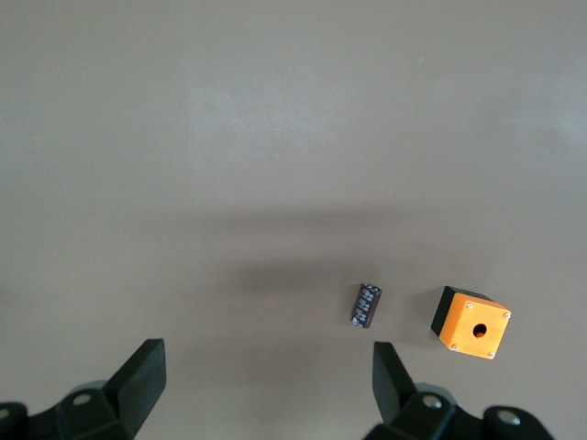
does pixel (199,324) exceed 100 centimeters in distance from the camera
(yes/no)

No.

How far is it from pixel (356,101) over to pixel (178,180)? Answer in a sentence.

The real-world distance between pixel (356,101) and pixel (178,180) is approximately 27.7 centimeters.

Depth to pixel (155,176), please. Answer in a sentence.

The range from the camera to pixel (155,176) is 50.4 centimeters.

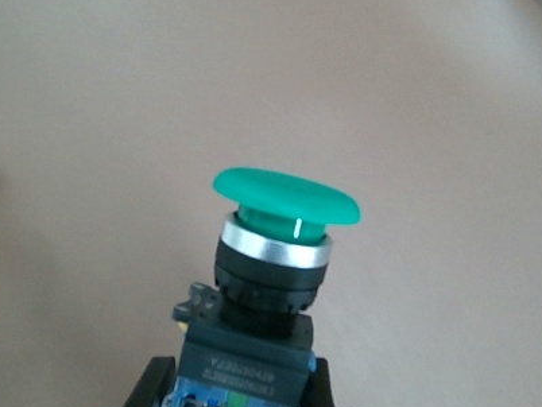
does pixel (291,165) exceed 99 centimeters in distance from the camera
(yes/no)

No.

How far is it from pixel (250,241) over to pixel (49,100)? Answer in a sentence.

The real-world distance between pixel (250,241) and pixel (49,100) is approximately 35.0 centimeters.

Depth to pixel (250,241), please. Answer in a sentence.

The range from the camera to pixel (250,241) is 12.6 centimeters.

